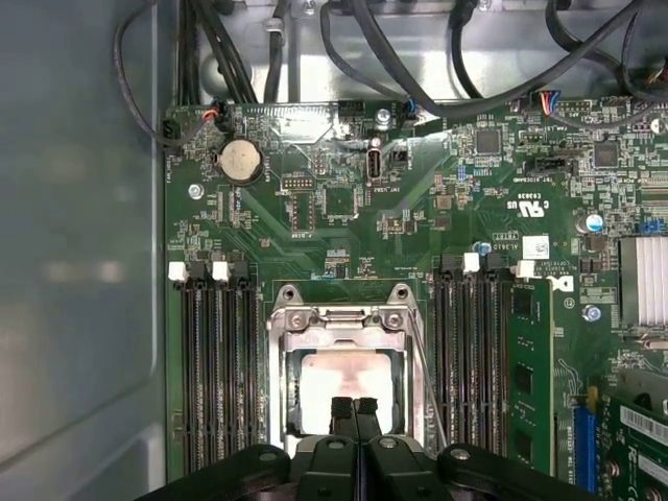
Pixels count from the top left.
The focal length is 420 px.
How far is it from the surface at (x=228, y=122) over to the surface at (x=416, y=173), in mm? Just the number.
95
How far is it from the surface at (x=420, y=175) over to the surface at (x=146, y=414), in mm? Just the number.
173
How far is it from the surface at (x=415, y=23) over to the surface at (x=518, y=62), in mm? Just the number.
58
Estimate the camera's range to the surface at (x=415, y=23). (Unit: mm) Just the number.
220
